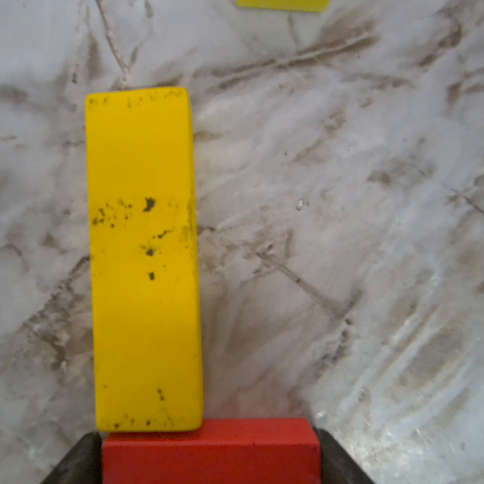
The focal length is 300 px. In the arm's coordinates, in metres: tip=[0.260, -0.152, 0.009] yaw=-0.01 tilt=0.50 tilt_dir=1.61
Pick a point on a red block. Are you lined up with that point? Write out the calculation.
Red block: pixel (212, 476)
Where the gripper would land: (206, 447)
Error right in the picture ≈ 0.002 m
Error up in the picture ≈ 0.001 m
Picture right, in the arm's axes = (cos(yaw), sin(yaw)) = (cos(-0.01), sin(-0.01)) = (1.000, -0.010)
Picture up, in the arm's axes = (-sin(yaw), cos(yaw)) = (0.010, 1.000)
Move = error right × picture right + error up × picture up = 0.002 × (1.000, -0.010) + 0.001 × (0.010, 1.000) = (0.002, 0.001) m
New position = tip + move = (0.260, -0.152) + (0.002, 0.001) = (0.262, -0.151) m
Distance to move = √(0.002² + 0.001²) = 0.002 m
Lined up (within 0.02 m)? 0.002 < 0.02, so yes
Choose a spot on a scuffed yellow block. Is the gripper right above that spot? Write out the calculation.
Scuffed yellow block: pixel (144, 256)
Where the gripper would land: (206, 447)
Error right in the picture ≈ -0.017 m
Error up in the picture ≈ 0.055 m
Picture right, in the arm's axes = (cos(yaw), sin(yaw)) = (cos(-0.01), sin(-0.01)) = (1.000, -0.010)
Picture up, in the arm's axes = (-sin(yaw), cos(yaw)) = (0.010, 1.000)
Move = error right × picture right + error up × picture up = -0.017 × (1.000, -0.010) + 0.055 × (0.010, 1.000) = (-0.016, 0.055) m
New position = tip + move = (0.260, -0.152) + (-0.016, 0.055) = (0.244, -0.097) m
Distance to move = √((-0.016)² + 0.055²) = 0.057 m
Lined up (within 0.02 m)? 0.057 ≥ 0.02, so no
